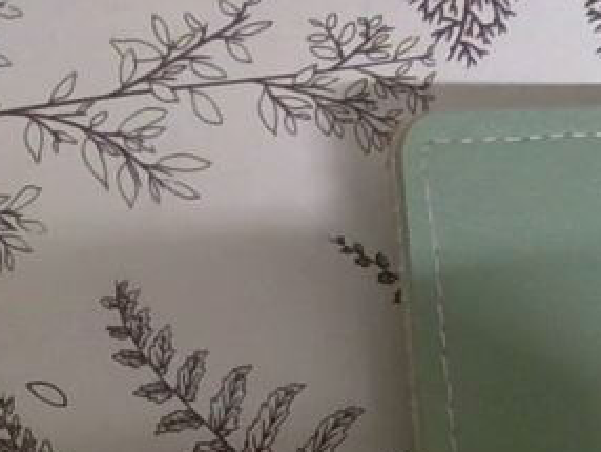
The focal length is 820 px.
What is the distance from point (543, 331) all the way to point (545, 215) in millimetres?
14

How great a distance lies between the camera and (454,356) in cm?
9.8

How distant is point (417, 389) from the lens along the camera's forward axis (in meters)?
0.097

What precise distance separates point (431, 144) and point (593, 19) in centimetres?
3.0

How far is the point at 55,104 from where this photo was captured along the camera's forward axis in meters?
0.101

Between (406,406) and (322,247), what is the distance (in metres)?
0.023

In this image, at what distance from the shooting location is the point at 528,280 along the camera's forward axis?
10.1 centimetres

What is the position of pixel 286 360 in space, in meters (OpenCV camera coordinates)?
(-0.002, 0.017, 0.102)

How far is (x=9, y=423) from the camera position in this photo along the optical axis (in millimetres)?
96

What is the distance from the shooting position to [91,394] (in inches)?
3.85

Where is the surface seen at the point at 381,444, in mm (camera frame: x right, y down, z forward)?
(10, 27, 103)

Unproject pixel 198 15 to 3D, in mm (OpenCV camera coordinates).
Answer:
(-13, -27, 105)

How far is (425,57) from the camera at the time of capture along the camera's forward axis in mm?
109

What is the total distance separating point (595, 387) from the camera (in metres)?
0.100

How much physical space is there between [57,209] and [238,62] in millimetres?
29

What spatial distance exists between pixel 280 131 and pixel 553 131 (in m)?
0.034

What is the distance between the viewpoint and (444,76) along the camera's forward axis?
10.9 centimetres

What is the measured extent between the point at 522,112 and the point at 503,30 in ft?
0.042
